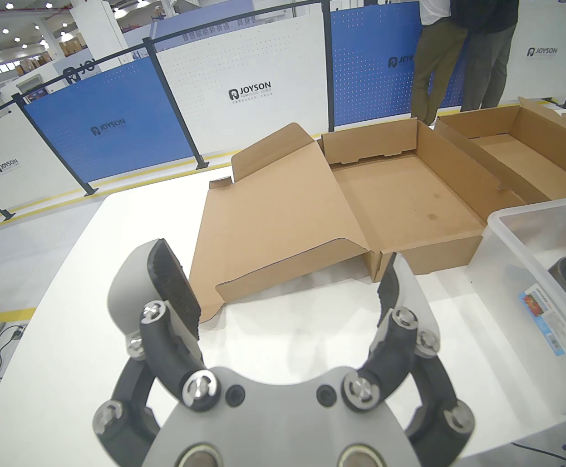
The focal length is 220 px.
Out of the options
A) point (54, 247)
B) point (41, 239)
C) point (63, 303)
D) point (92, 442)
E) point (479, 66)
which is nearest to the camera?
point (92, 442)

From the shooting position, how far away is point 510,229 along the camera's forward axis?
226 mm

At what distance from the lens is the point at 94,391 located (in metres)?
0.244

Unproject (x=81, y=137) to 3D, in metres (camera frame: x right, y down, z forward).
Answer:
(-2.154, -1.027, 2.192)

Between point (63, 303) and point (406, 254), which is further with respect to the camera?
point (63, 303)

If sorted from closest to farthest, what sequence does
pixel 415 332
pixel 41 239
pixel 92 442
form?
pixel 415 332 < pixel 92 442 < pixel 41 239

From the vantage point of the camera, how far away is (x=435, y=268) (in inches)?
10.91

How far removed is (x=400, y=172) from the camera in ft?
1.454

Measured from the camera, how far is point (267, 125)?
2.311 meters

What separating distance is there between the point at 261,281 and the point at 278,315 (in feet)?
0.182

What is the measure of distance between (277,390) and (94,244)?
1.863 feet

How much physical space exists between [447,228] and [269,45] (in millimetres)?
2257

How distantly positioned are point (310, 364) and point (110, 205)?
62.2 cm

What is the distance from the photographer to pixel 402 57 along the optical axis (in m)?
1.957

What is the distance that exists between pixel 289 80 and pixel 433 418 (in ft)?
8.152

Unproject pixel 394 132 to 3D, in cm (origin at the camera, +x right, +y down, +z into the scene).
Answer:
(23.3, -21.1, 45.7)

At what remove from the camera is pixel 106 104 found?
2.019 m

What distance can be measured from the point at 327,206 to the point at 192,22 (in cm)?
307.2

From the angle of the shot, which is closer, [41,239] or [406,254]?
[406,254]

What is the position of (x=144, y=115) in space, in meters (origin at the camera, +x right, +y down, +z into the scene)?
(-1.393, -1.181, 2.132)

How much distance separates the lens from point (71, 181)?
8.633 ft

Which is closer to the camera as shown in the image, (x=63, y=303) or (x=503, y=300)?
(x=503, y=300)

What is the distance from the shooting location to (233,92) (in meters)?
2.078
